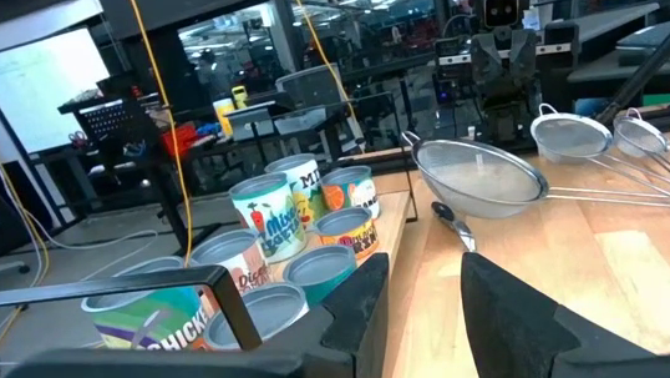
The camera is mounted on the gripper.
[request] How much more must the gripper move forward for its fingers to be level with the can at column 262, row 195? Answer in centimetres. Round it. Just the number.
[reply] 30
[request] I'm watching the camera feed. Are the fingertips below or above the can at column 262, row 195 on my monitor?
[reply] below
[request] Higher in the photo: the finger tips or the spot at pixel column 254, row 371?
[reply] the finger tips
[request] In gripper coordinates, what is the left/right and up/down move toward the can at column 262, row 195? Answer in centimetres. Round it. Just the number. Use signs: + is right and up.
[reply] [-14, -9]
